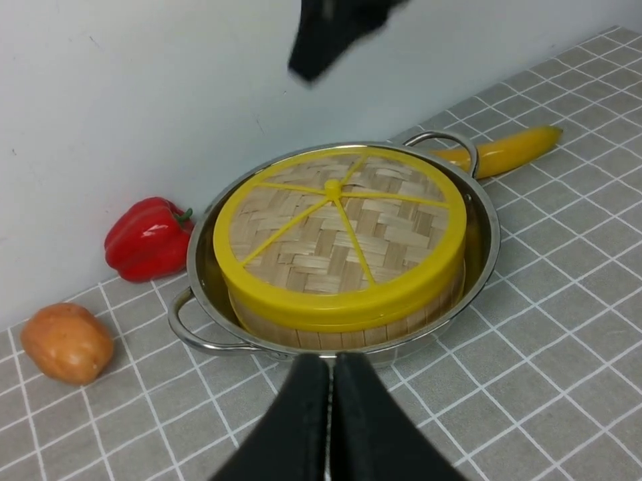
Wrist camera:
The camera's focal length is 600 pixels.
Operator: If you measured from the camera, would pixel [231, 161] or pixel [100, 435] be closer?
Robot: Pixel [100, 435]
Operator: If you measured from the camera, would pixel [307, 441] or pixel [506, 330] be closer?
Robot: Pixel [307, 441]
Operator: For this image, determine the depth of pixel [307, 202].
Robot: 20.2 inches
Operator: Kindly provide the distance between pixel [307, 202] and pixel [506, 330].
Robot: 8.0 inches
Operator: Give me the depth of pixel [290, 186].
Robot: 21.2 inches
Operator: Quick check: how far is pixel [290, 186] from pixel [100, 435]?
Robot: 10.4 inches
